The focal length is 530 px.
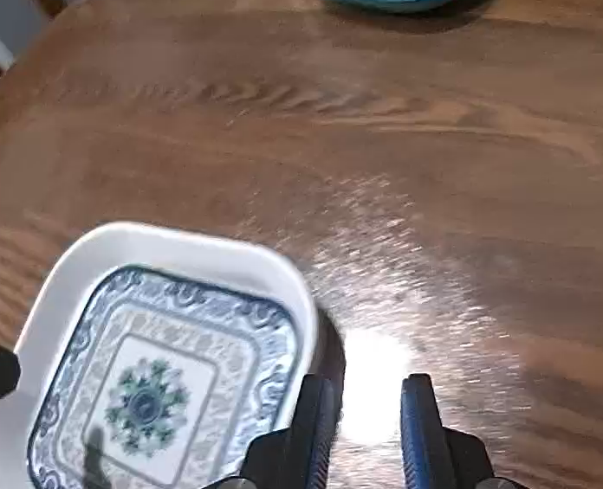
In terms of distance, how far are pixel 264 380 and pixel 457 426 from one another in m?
0.076

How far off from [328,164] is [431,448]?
19.4 cm

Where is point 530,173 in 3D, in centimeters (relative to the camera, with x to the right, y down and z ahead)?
(10.3, -3.3, 22.6)

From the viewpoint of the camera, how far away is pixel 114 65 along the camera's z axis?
39.0 centimetres

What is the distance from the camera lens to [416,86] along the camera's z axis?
0.275m

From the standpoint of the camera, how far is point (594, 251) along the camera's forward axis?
197 mm

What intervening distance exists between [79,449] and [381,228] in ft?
0.556

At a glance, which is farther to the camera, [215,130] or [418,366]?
[215,130]

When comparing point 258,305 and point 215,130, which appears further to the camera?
point 215,130

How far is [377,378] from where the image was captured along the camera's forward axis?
7.92 inches

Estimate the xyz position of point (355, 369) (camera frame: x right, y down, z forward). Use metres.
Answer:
(0.021, 0.049, 0.206)

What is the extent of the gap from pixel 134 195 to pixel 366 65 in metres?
0.153

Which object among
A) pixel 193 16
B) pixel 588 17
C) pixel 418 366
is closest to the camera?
pixel 418 366

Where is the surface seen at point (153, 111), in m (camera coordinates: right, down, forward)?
(-0.099, -0.087, 0.337)

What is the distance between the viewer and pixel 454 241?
22.1 centimetres

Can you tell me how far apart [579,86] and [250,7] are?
0.794 feet

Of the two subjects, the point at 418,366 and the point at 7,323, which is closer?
the point at 418,366

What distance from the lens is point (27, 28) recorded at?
143.8 cm

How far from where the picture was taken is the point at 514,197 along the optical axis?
222mm

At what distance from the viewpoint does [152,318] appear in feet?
0.775

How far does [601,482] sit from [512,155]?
0.495ft

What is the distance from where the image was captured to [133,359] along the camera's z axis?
0.227 metres

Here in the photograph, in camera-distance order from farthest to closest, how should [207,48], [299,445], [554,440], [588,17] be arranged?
[207,48] > [588,17] > [554,440] > [299,445]
